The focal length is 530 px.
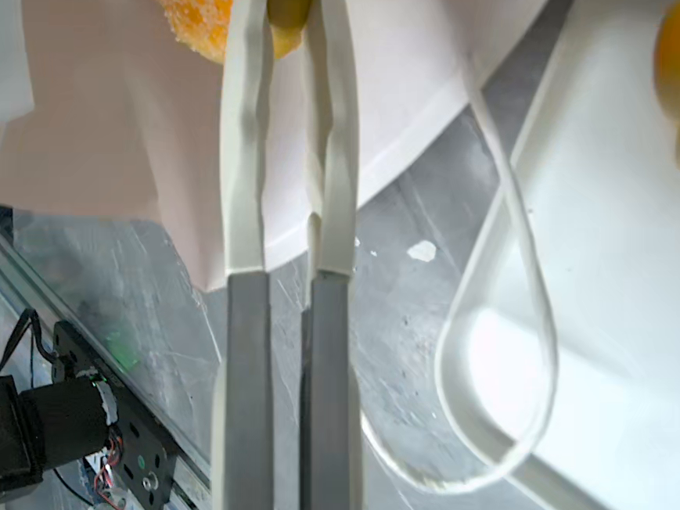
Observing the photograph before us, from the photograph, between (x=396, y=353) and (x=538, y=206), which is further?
(x=396, y=353)

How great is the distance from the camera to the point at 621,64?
0.182 metres

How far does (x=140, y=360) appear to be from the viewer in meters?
0.398

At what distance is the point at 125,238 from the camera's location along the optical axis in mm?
396

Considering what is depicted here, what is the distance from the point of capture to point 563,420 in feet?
0.651

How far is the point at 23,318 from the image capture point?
43.3cm

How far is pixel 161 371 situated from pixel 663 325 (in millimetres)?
316

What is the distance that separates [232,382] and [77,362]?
44.3cm

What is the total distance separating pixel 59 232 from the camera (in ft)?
1.553

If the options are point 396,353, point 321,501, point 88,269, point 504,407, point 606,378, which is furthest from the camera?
point 88,269

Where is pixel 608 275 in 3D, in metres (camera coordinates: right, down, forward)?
(0.088, 0.008, 0.187)

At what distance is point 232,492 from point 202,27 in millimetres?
106

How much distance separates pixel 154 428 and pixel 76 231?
0.188 m

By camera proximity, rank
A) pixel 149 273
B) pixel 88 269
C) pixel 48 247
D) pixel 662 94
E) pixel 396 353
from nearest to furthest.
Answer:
pixel 662 94, pixel 396 353, pixel 149 273, pixel 88 269, pixel 48 247

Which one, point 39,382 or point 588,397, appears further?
point 39,382

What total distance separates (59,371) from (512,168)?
1.435 feet

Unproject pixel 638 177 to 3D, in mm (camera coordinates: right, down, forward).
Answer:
(92, -22, 180)

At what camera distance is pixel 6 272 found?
1.881 ft

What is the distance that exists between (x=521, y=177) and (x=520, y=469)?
0.103 m

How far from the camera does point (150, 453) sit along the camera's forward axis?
37.8 cm

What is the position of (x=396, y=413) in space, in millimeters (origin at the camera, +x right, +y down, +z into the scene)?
(26, 71, 248)

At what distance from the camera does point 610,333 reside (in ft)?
0.614

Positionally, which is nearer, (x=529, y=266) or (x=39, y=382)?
(x=529, y=266)
